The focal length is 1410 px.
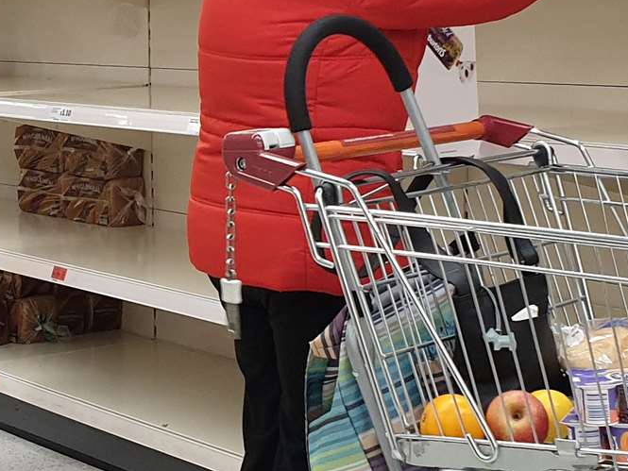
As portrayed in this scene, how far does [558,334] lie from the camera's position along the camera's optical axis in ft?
6.00

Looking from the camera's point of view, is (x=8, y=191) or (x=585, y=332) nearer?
(x=585, y=332)

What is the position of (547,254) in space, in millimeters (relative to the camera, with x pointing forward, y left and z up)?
(2296, -363, -28)

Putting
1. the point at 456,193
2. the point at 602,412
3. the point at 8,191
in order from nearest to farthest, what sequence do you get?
the point at 602,412 < the point at 456,193 < the point at 8,191

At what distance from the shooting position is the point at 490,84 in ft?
11.3

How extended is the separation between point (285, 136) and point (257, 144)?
0.05 meters

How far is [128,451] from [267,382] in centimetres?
134

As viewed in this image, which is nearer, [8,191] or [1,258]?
[1,258]

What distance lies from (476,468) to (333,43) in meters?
0.77

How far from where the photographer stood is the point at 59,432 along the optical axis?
156 inches

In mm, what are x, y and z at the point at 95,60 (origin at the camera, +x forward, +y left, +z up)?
(4595, 717, 576)

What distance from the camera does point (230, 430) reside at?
140 inches

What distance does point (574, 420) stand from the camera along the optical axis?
1.68m

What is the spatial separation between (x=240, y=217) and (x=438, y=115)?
0.54 m

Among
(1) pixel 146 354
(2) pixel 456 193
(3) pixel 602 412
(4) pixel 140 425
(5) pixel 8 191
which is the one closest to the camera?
(3) pixel 602 412

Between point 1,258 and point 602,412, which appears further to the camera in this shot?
point 1,258

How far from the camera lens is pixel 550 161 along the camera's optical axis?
2169 millimetres

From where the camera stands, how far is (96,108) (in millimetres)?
3581

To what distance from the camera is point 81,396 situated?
382cm

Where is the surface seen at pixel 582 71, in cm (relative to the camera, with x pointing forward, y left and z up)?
(325, -59, 37)

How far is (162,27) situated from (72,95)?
48 cm

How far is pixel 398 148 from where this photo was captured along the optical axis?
1.99m

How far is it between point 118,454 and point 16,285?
0.95 metres
